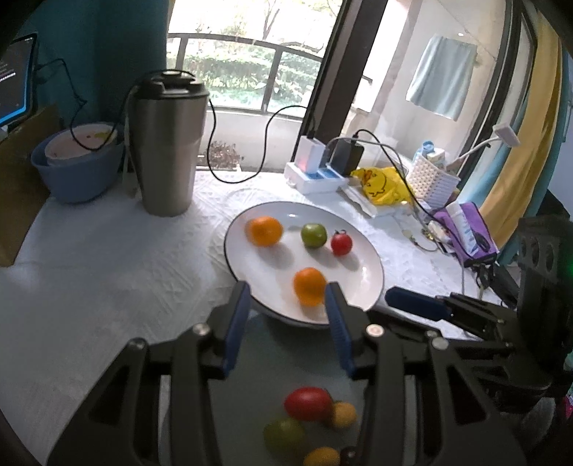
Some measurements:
If I'm looking through this camera, how far away is point (222,156)?
Answer:
158.1 centimeters.
does the camera sit more than 50 centimeters from point (385,190)
Return a boolean.
Answer:
false
Can you tell how far point (250,160) is from the camera?
Answer:
It's roughly 180.7 centimeters from the lens.
Please tell me the depth of point (138,155) as seen from the camera.
Answer:
Estimated at 19.3 centimeters.
the depth at point (314,379)?
Answer:
It's roughly 15.8 centimeters from the lens.
Estimate how far from the lens point (371,193) is.
Answer:
It's 37.5 centimeters away.
What distance is point (145,154) from the camera at?
Answer:
Point (145,154) sits about 19.2 centimeters away.
